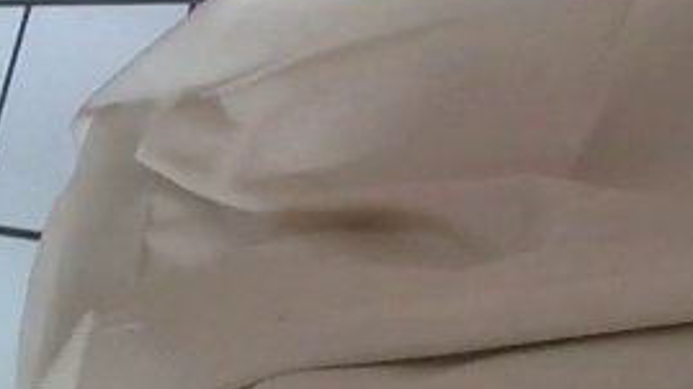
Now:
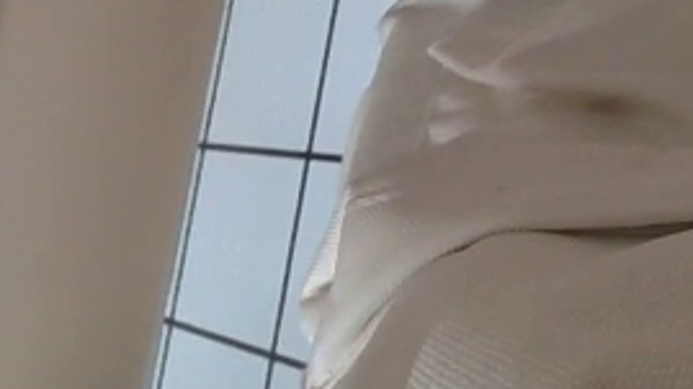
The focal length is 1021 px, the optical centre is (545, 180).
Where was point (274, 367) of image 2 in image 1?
out of view
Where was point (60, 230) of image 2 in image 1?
out of view
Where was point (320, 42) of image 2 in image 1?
out of view
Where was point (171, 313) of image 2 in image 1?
out of view
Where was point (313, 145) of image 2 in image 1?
out of view
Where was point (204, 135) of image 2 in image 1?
out of view
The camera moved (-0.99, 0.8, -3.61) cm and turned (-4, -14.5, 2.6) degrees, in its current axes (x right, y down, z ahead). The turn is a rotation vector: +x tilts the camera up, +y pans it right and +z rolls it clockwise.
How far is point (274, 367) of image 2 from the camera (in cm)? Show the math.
Same point in image 1: out of view, so can't triangulate
Depth by eye ≈ 49.6 cm
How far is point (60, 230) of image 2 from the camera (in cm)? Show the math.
Same point in image 1: out of view, so can't triangulate
Depth by eye ≈ 59.2 cm
